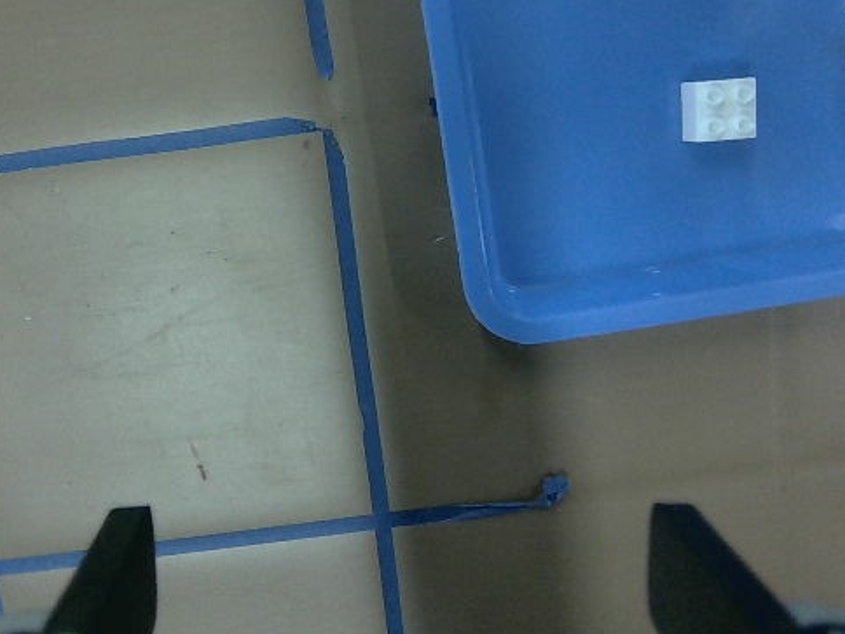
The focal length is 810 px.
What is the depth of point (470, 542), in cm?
48.5
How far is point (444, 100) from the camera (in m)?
0.41
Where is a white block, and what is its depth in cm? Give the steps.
Pixel: (716, 107)
Edge pixels: (683, 112), (754, 107)
Span in the image = sqrt((754 - 683)^2 + (112 - 107)^2) = 71 px
True span: about 3.6 cm
Depth = focal length * true span / span in the image = 810 * 3.6 / 71 = 41.1 cm
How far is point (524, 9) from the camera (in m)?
0.44
